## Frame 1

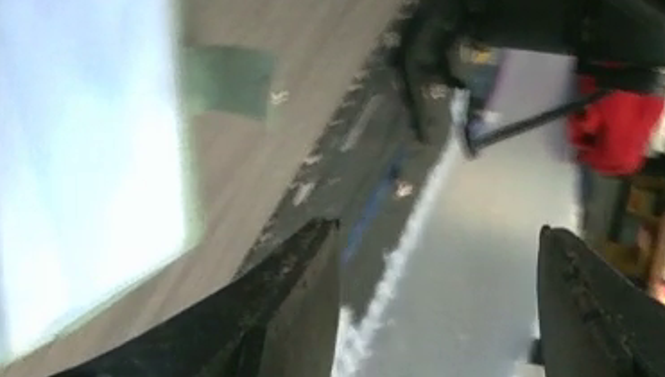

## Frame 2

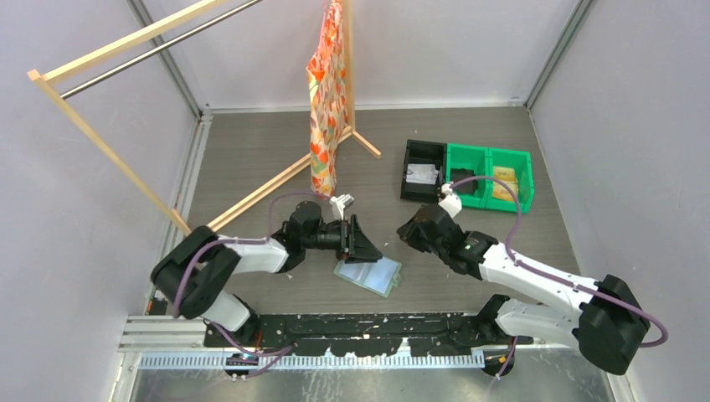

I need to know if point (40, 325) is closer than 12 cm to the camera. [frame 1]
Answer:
no
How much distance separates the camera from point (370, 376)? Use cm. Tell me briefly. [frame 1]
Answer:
Close to 42.8 cm.
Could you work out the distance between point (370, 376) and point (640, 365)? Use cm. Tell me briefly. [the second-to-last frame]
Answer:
About 36.6 cm.
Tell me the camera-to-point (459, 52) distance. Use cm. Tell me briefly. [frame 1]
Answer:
Looks like 43.4 cm.
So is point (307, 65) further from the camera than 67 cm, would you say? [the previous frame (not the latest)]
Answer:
no
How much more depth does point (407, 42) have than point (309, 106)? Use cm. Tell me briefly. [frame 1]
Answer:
Point (407, 42) is 6.4 cm farther back.
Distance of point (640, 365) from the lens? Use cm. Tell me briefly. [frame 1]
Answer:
7.2 cm from the camera.
